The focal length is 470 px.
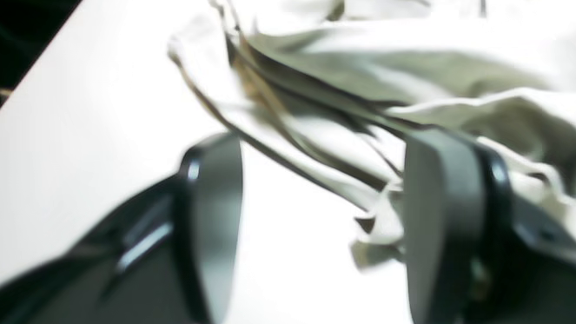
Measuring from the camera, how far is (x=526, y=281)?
75 mm

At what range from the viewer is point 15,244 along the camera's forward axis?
317mm

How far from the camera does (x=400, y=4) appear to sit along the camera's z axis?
0.973 ft

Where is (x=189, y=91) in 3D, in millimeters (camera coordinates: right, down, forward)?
(-70, -50, 355)

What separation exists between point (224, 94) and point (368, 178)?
0.12 meters

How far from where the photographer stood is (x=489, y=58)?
22.7cm

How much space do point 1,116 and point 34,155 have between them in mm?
52

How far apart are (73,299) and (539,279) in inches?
2.80

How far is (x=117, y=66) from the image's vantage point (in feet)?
1.25

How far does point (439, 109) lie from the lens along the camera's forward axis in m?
0.24

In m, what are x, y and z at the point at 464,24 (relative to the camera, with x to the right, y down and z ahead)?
(0.089, -0.069, 0.235)

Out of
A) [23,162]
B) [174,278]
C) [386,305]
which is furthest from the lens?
[23,162]

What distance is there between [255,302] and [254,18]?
0.546 feet

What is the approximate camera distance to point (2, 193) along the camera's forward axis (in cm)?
34.0

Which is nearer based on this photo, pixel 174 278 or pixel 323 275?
pixel 174 278

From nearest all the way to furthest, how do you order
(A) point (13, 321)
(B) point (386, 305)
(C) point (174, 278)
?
(A) point (13, 321) → (C) point (174, 278) → (B) point (386, 305)

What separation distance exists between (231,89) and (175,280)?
256 mm

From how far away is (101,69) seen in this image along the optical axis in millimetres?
381

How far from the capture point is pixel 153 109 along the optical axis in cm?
35.3

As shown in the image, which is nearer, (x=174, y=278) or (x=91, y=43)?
(x=174, y=278)

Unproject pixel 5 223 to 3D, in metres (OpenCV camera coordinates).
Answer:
(-0.186, 0.042, 0.327)

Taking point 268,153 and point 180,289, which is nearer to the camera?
point 180,289

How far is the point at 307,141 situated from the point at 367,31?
0.08m
